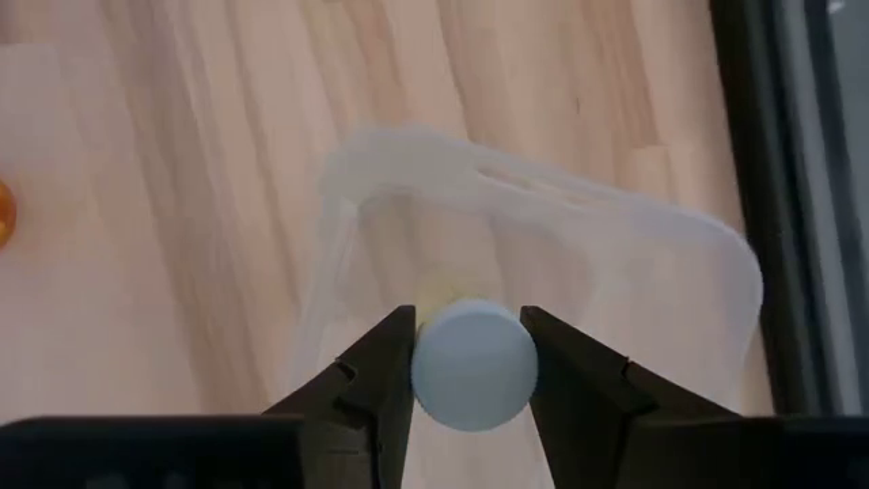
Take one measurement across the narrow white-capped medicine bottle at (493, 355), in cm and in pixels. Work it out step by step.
Physical span ≈ 2.5 cm
Edges: (414, 348), (537, 360)
Apparent span = √((537 - 414)² + (360 - 348)²) = 124 px
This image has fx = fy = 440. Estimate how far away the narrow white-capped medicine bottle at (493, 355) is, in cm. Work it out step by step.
Depth = focal length × physical span / apparent span = 440 × 2.5 / 124 = 8.9 cm
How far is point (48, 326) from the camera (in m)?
0.19
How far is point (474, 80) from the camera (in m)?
0.21
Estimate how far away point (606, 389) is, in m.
0.07
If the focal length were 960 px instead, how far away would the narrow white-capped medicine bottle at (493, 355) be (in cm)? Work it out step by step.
Depth = focal length × physical span / apparent span = 960 × 2.5 / 124 = 19.4 cm
